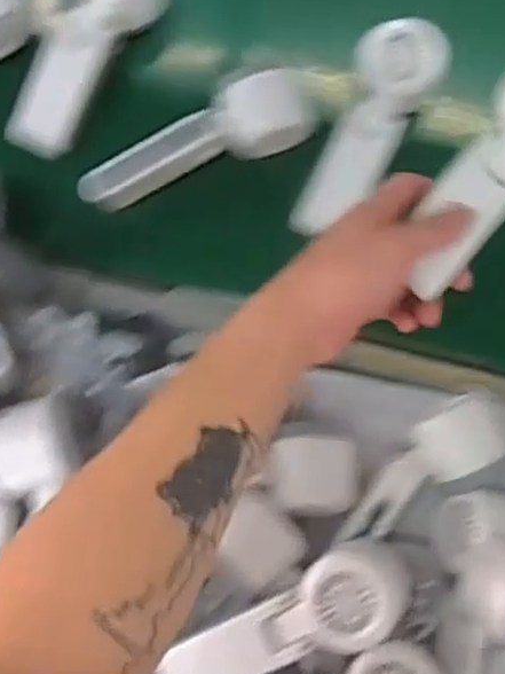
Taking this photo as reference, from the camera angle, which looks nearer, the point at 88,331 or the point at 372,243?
the point at 372,243

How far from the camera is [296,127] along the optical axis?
60.6cm

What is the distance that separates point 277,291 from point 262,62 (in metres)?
0.614

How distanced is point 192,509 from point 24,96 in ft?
1.216

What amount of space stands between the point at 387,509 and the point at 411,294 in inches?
6.11

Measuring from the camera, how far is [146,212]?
29.97 inches

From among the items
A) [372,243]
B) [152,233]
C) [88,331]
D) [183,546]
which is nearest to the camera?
[183,546]

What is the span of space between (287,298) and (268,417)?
2.41 inches

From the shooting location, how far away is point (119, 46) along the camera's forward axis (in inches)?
24.61

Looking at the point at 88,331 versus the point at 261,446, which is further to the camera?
the point at 88,331

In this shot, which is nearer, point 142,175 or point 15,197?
point 142,175

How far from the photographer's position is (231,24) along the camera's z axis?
940mm

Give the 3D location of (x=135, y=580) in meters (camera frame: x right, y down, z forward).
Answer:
(-0.050, 0.105, 0.366)

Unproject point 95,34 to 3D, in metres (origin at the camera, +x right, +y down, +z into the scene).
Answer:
(-0.113, -0.219, 0.610)

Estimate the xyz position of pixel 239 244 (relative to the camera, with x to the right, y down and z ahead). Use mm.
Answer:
(-12, -92, 827)

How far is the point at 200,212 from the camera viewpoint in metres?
0.795

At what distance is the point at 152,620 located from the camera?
0.369 metres

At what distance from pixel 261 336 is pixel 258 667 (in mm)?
225

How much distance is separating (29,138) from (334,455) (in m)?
0.321

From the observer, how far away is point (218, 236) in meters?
0.814

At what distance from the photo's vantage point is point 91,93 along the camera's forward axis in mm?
631

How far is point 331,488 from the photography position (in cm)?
54.3

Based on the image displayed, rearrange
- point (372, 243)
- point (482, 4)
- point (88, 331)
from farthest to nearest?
1. point (482, 4)
2. point (88, 331)
3. point (372, 243)
